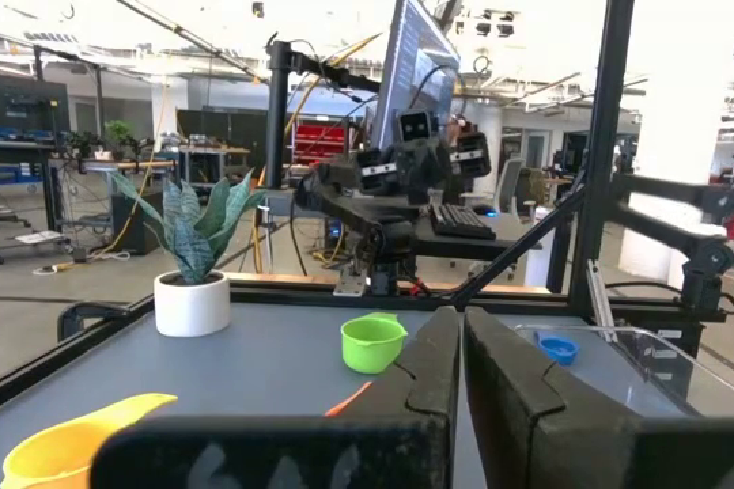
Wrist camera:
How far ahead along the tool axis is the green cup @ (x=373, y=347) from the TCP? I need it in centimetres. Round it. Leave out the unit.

35

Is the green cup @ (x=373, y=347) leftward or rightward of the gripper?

left

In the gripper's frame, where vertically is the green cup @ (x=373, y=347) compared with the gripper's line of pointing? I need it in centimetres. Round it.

23 down

